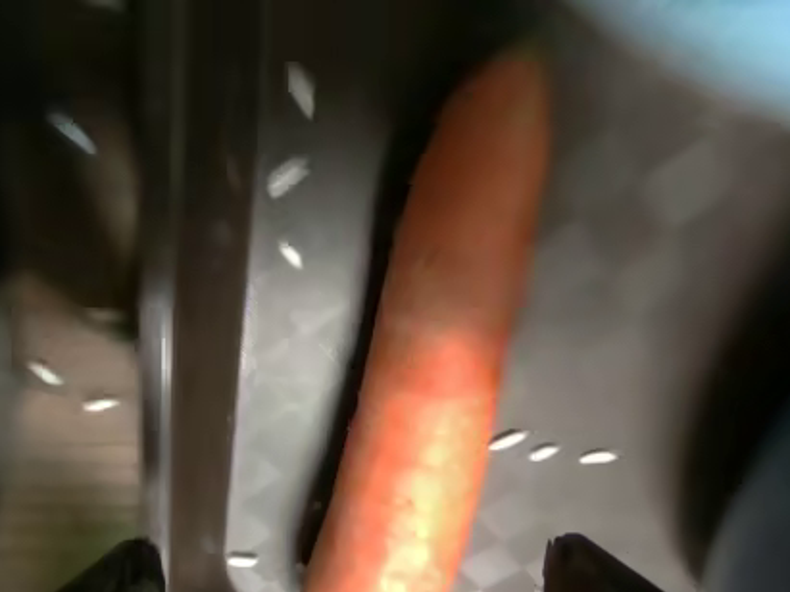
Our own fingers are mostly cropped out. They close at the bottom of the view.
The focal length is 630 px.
Check the wrist cam and decide if the hand goes up or down to aim at the small orange carrot at (431, 366). up
Is the small orange carrot at (431, 366) right of the gripper or left of it? right
What's the forward offset of the small orange carrot at (431, 366) from the fingertips along the tool axis (millimeters)? 16
